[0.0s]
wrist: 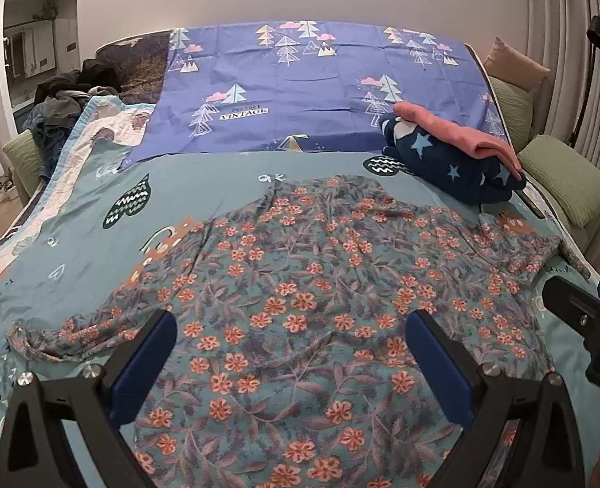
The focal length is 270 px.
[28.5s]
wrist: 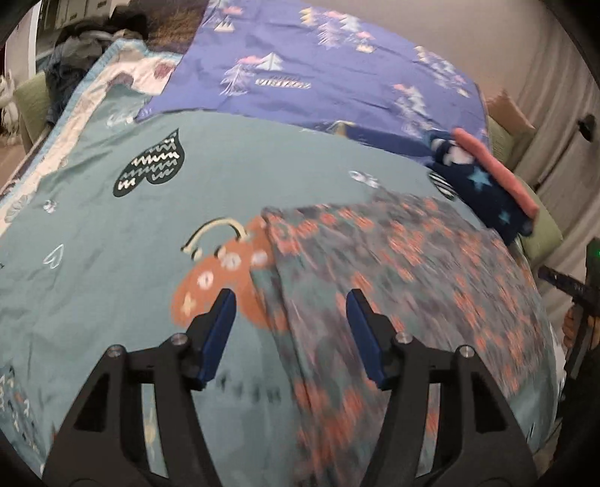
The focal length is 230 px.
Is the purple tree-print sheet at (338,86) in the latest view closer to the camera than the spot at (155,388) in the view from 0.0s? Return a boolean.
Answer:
false
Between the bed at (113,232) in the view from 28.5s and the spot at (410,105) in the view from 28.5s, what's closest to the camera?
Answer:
bed at (113,232) in the view from 28.5s
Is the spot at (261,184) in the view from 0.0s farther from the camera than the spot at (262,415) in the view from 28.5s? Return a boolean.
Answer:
true
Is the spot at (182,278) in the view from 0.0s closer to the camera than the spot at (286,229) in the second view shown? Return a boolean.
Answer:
false
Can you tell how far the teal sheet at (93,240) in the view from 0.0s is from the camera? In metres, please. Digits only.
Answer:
0.469
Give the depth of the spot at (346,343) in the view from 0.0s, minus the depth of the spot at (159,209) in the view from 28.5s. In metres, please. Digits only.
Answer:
-0.057
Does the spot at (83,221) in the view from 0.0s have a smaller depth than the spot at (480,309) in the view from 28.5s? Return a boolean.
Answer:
false
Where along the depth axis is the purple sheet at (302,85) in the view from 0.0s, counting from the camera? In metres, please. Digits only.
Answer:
0.883
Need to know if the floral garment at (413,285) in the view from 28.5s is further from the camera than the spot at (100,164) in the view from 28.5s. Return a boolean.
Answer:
false
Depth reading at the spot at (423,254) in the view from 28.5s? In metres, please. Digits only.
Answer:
0.230
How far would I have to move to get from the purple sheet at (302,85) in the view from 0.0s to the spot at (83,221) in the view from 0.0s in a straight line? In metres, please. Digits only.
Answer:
0.847
